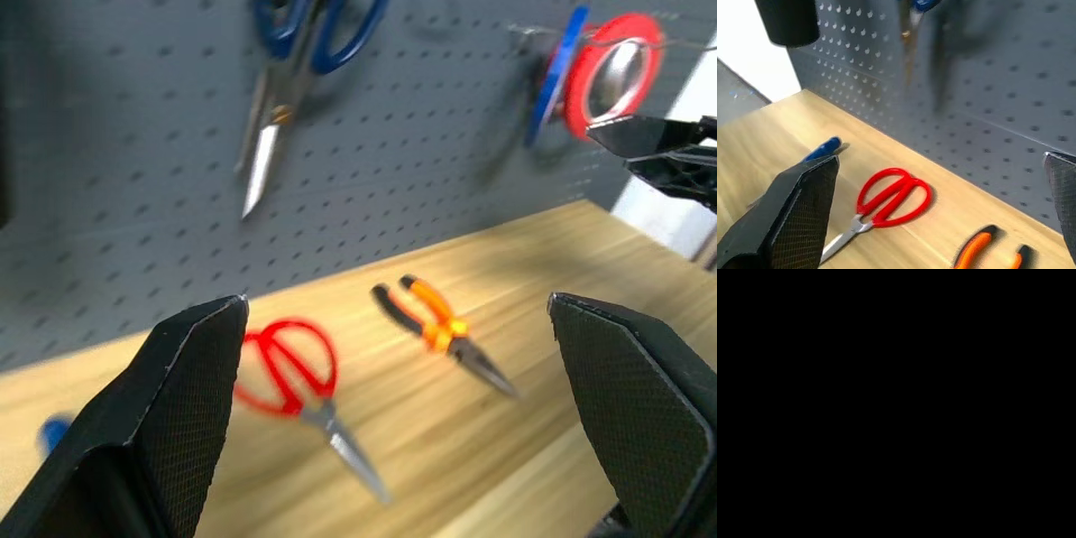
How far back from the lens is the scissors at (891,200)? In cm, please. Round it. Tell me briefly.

Depth: 35cm.

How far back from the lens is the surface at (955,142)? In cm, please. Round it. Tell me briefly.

Depth: 35cm.

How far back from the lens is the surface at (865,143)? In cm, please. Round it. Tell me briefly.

Depth: 48cm.

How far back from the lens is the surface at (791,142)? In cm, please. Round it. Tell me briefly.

Depth: 52cm.

